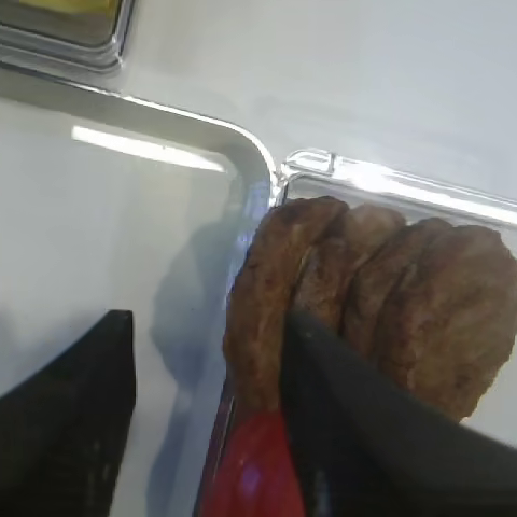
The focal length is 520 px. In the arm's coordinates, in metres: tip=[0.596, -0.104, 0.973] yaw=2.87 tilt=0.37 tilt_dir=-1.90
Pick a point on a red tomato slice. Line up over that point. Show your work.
Red tomato slice: pixel (255, 484)
Where the gripper would land: (202, 291)
Error right in the image ≈ 0.020 m
Error up in the image ≈ -0.069 m
Image right, in the arm's axes = (cos(yaw), sin(yaw)) = (cos(2.87), sin(2.87)) = (-0.963, 0.268)
Image up, in the arm's axes = (-sin(yaw), cos(yaw)) = (-0.268, -0.963)
Move = error right * image right + error up * image up = 0.020 * (-0.963, 0.268) + (-0.069) * (-0.268, -0.963) = (-0.001, 0.072) m
Goal = tip + move = (0.596, -0.104) + (-0.001, 0.072) = (0.595, -0.032) m
Distance to move = sqrt((-0.001)^2 + 0.072^2) = 0.072 m
Already lined up (within 0.02 m)? 0.072 >= 0.02, so no
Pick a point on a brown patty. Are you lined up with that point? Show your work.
Brown patty: pixel (447, 327)
Where the gripper would land: (202, 291)
Error right in the image ≈ 0.103 m
Error up in the image ≈ -0.011 m
Image right, in the arm's axes = (cos(yaw), sin(yaw)) = (cos(2.87), sin(2.87)) = (-0.963, 0.268)
Image up, in the arm's axes = (-sin(yaw), cos(yaw)) = (-0.268, -0.963)
Move = error right * image right + error up * image up = 0.103 * (-0.963, 0.268) + (-0.011) * (-0.268, -0.963) = (-0.096, 0.038) m
Goal = tip + move = (0.596, -0.104) + (-0.096, 0.038) = (0.500, -0.066) m
Distance to move = sqrt((-0.096)^2 + 0.038^2) = 0.103 m
Lined up (within 0.02 m)? 0.103 >= 0.02, so no
